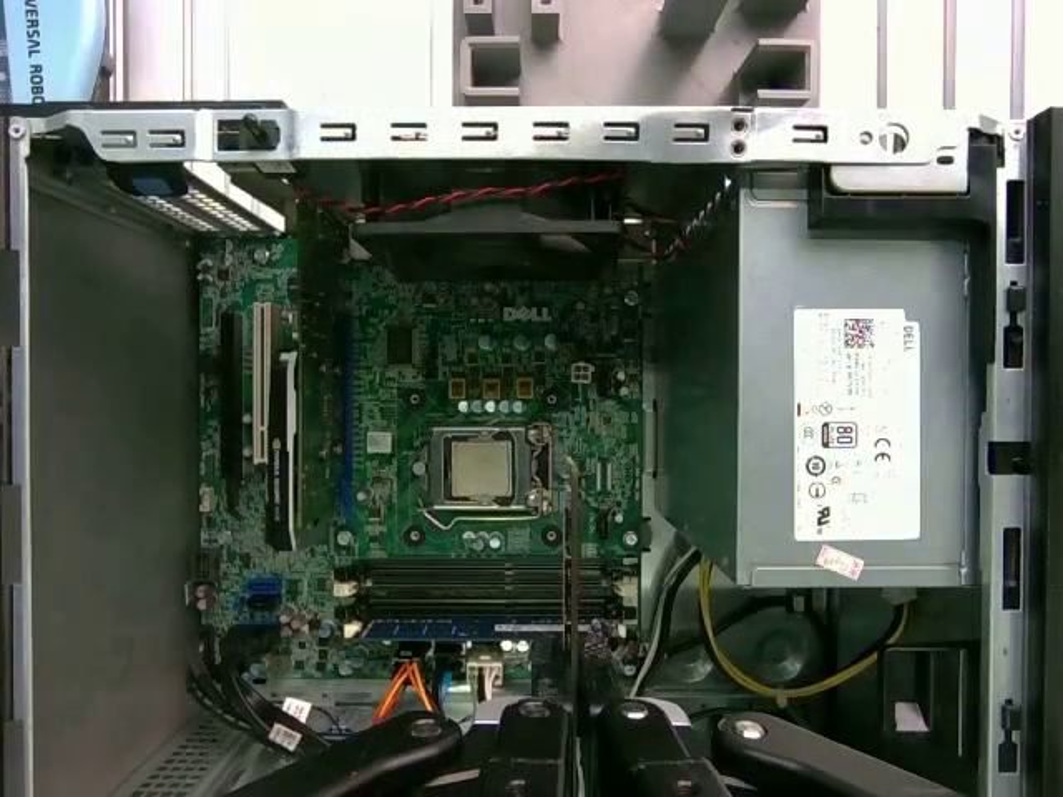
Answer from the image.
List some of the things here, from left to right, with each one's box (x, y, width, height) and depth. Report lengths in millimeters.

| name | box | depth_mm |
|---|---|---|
| green computer motherboard | [196, 221, 448, 455] | 359 |
| black cooling fan | [352, 161, 271, 120] | 218 |
| yellow cable | [699, 561, 210, 141] | 312 |

